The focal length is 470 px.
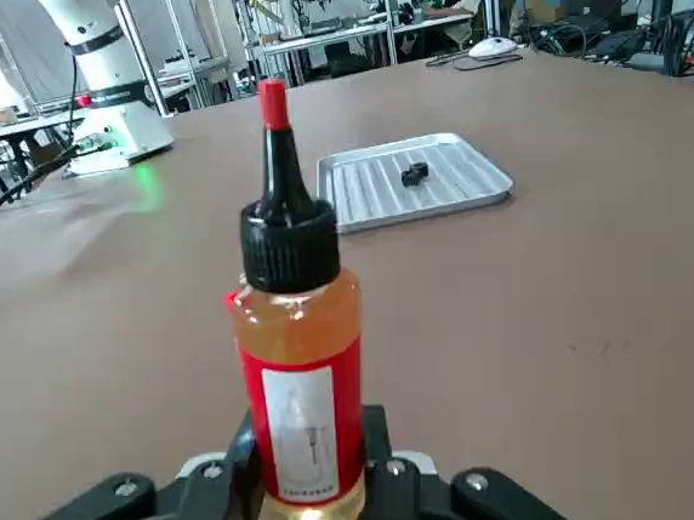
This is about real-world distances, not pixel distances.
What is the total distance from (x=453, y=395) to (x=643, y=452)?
89 millimetres

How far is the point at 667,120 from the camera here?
580 mm

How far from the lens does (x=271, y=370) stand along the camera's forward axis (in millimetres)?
109

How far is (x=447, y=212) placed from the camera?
458mm

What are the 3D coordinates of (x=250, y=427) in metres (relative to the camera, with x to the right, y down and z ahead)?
(-0.027, 0.048, 0.133)

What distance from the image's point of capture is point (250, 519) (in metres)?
0.118

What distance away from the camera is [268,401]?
11.4cm

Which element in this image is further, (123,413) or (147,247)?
(147,247)

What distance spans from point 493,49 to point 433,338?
1269 millimetres

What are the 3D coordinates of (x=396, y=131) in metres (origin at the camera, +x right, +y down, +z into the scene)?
(0.082, -0.216, 0.789)

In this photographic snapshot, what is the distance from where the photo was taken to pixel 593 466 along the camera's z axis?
0.668ft

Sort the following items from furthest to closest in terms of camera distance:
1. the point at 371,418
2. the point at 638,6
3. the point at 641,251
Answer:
the point at 638,6, the point at 641,251, the point at 371,418

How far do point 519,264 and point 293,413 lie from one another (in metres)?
0.285

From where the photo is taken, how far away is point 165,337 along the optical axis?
36.1 centimetres

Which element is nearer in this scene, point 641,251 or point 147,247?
point 641,251

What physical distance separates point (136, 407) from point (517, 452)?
0.226m

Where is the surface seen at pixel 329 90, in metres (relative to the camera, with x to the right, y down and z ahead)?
(-0.051, -0.494, 1.364)

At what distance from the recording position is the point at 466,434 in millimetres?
231

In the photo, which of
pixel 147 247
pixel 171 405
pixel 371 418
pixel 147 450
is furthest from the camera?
pixel 147 247

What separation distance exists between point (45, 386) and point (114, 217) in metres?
0.381

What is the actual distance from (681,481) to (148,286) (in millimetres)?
419

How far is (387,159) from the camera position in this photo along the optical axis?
648 mm

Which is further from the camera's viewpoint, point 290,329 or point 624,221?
point 624,221
